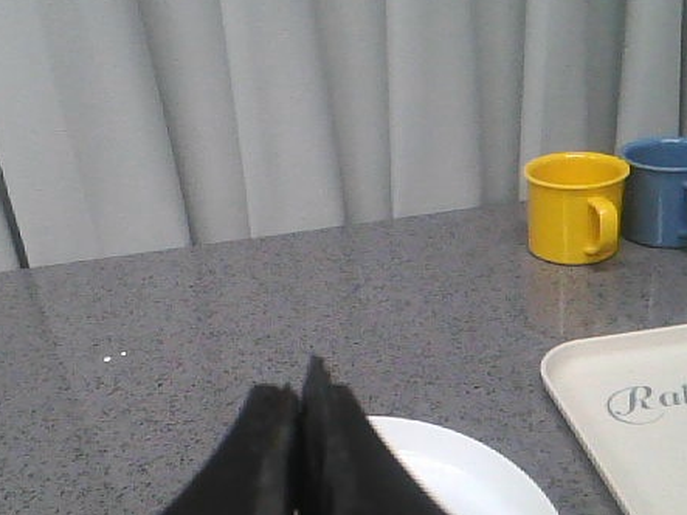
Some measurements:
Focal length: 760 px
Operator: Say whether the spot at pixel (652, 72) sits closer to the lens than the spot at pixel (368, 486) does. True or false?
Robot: false
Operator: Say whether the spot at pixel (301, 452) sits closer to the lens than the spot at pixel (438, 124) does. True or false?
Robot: true
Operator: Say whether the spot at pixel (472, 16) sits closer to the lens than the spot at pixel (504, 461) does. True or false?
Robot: false
